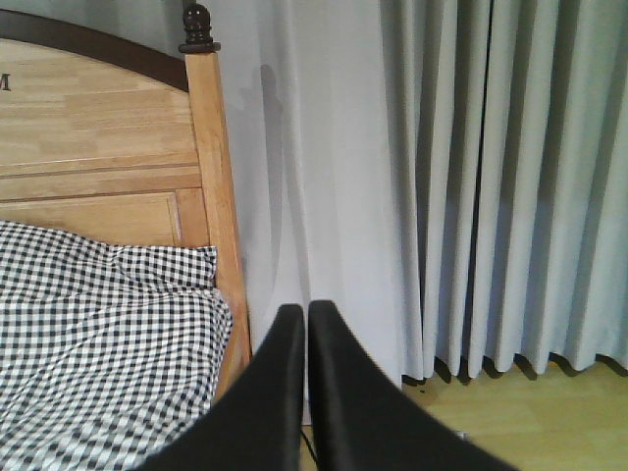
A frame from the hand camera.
depth gap the surface at (37, 26) vs the surface at (318, 333): 36.3 inches
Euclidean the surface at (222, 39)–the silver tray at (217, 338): Not in frame
farther from lens, the arched headboard at (88, 129) or the surface at (128, 368): The arched headboard at (88, 129)
